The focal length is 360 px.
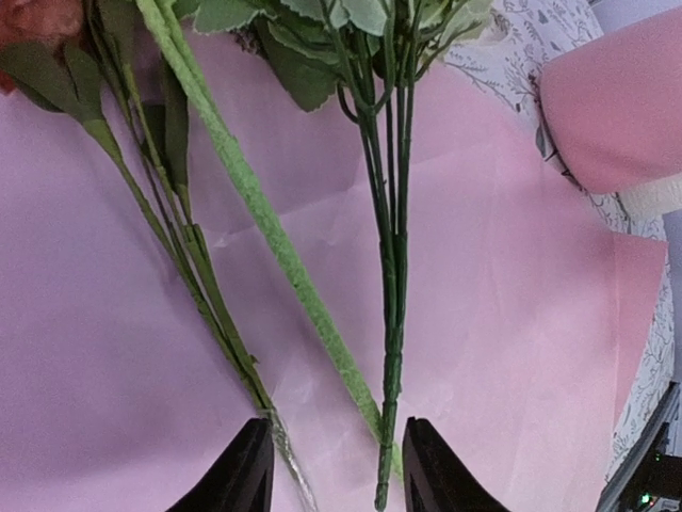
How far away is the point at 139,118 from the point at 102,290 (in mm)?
61

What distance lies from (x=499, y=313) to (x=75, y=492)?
0.696 feet

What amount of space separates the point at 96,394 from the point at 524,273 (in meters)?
0.220

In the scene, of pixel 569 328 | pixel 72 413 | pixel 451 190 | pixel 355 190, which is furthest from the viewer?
pixel 569 328

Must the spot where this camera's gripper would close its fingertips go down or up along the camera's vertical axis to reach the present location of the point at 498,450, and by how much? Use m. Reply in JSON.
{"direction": "down", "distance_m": 0.064}

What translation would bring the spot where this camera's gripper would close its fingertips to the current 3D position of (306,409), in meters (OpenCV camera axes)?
(-0.012, 0.009, 0.036)

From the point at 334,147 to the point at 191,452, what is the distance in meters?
0.132

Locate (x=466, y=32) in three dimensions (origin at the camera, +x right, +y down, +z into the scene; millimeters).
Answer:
(54, -91, 126)

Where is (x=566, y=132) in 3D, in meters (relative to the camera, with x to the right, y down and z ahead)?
(0.167, -0.086, 0.220)

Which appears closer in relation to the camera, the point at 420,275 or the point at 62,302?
the point at 62,302

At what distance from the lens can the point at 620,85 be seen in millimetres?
173

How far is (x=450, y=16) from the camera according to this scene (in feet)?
0.355

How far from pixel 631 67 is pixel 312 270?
0.241m

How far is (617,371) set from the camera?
0.855 feet

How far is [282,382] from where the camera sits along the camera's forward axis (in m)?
0.128

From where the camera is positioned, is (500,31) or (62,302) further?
(500,31)

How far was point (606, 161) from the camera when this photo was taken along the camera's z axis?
0.685 feet

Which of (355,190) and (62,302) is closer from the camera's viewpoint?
(62,302)

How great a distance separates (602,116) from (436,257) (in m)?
0.168

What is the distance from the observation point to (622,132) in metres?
0.186

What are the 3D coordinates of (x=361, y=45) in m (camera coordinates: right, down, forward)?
(0.008, -0.064, 0.101)

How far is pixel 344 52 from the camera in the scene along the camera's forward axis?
10.2cm

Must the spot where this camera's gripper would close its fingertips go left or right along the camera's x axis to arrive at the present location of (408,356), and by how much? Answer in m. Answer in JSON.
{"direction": "right", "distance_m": 0.031}

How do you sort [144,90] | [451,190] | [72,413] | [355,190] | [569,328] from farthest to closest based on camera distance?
1. [569,328]
2. [451,190]
3. [355,190]
4. [144,90]
5. [72,413]

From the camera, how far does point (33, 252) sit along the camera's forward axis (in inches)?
3.72

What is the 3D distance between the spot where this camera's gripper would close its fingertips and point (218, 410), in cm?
4.9

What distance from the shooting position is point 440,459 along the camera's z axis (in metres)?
0.069
